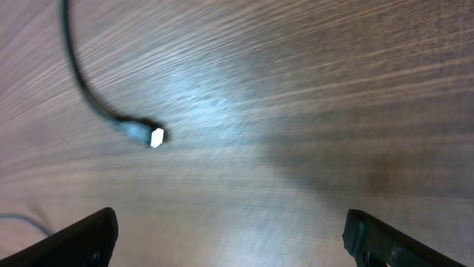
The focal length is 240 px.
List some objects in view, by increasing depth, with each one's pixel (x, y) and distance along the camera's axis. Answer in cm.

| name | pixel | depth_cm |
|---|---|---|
| black cable | [147, 131] | 16.4 |
| black cable | [30, 221] | 34.3 |

